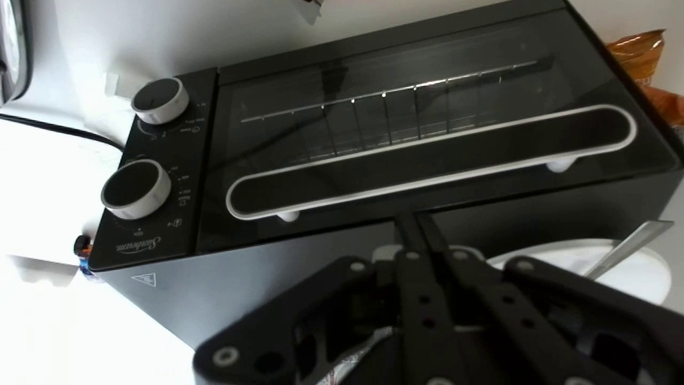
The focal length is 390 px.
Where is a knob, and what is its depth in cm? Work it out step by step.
Pixel: (137, 187)
Opposite edges: (112, 214), (161, 166)
Size in the image = sqrt((161 - 112)^2 + (214 - 166)^2) = 69 px
True size: about 4.3 cm
Depth = focal length * true size / size in the image = 390 * 4.3 / 69 = 24.3 cm
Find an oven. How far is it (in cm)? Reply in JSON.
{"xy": [278, 267], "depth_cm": 25.3}
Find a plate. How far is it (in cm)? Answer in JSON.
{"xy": [649, 276], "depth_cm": 23.7}
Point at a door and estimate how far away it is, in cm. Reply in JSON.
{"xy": [395, 133], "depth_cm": 27.9}
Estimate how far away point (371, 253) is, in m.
0.25
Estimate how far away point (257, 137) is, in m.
0.30
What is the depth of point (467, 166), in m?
0.20
